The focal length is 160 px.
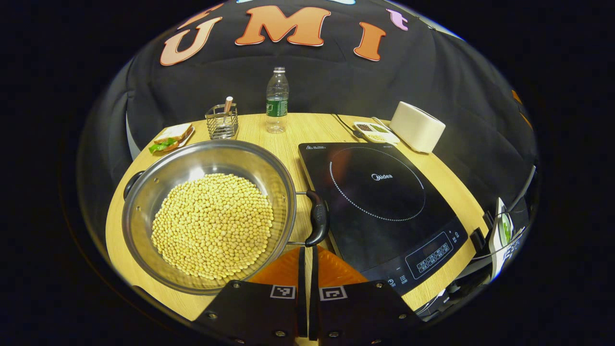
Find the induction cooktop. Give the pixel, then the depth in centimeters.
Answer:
(379, 207), 20.8 centimeters

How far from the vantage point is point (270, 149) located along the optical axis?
38.4cm

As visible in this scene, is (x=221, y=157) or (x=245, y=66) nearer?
(x=221, y=157)

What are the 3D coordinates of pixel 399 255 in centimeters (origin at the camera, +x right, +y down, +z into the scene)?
(12.0, 11.8, 14.7)

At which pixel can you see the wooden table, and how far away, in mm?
[308, 127], 504 mm

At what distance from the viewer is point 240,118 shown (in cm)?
52.7

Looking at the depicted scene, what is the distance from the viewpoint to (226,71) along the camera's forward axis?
0.437 meters

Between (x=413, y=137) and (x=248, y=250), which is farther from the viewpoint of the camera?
(x=413, y=137)

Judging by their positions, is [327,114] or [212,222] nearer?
[212,222]

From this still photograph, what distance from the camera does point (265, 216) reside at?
21.8 cm

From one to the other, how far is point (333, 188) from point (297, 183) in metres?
0.092

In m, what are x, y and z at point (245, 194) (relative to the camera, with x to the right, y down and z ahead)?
(-0.103, 0.036, 0.241)

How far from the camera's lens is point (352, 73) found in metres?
0.535

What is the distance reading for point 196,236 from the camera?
17.1 centimetres

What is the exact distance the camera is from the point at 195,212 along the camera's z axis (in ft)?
0.659

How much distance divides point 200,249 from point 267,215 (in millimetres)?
125

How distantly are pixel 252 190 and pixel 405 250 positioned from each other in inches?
10.25

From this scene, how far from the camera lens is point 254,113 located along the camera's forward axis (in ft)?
2.070

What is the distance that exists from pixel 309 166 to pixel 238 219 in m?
0.153
